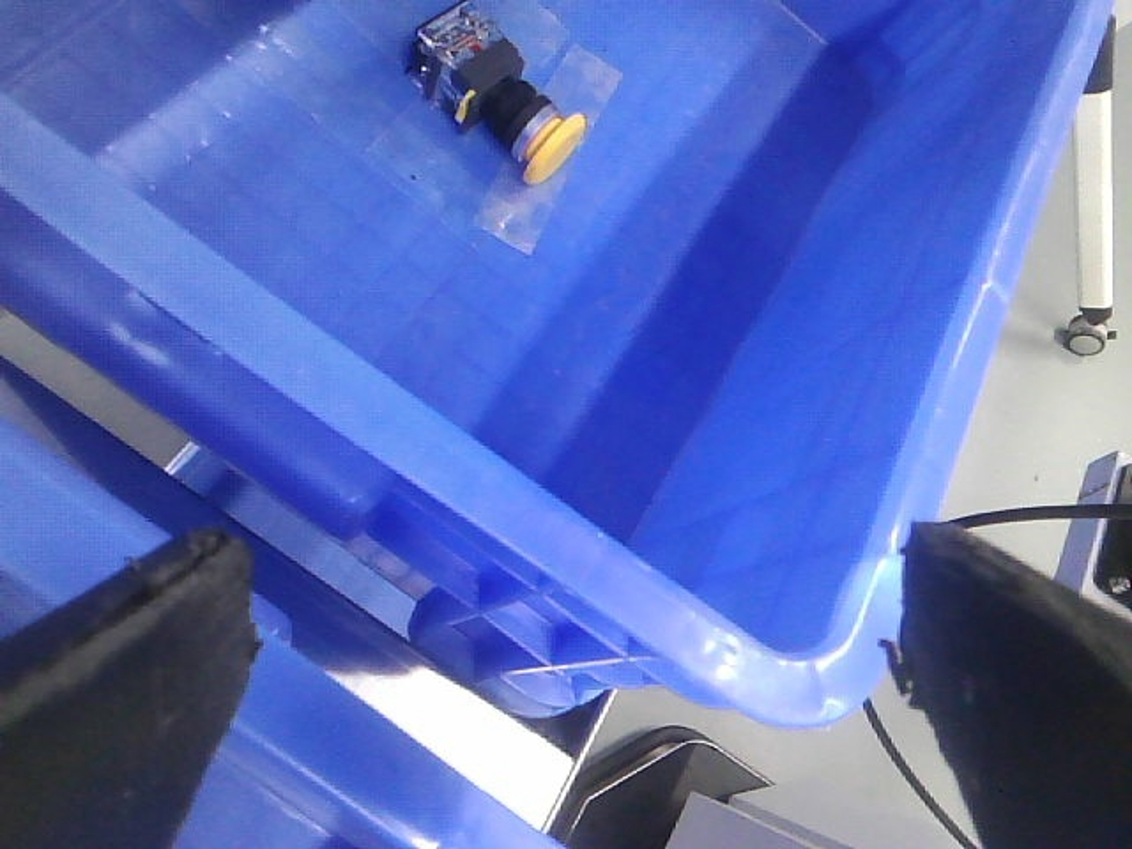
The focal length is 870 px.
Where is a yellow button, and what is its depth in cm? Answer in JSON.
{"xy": [559, 140], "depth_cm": 40.3}
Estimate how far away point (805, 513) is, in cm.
24.2
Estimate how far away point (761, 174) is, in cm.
46.9
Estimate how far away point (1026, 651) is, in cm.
7.7
